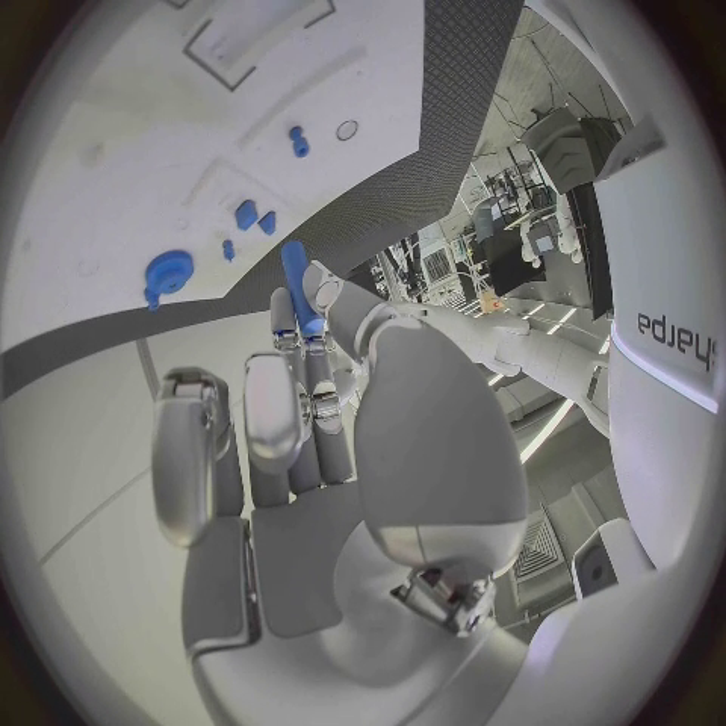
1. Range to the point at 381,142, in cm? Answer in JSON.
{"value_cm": 17.7}
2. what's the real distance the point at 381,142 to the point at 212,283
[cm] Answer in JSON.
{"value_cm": 29.8}
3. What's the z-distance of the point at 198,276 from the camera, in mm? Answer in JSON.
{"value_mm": 234}
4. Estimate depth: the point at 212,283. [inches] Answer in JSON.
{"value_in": 10.9}
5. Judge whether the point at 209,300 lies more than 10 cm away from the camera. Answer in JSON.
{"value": true}
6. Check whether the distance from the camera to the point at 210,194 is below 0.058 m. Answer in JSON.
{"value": false}
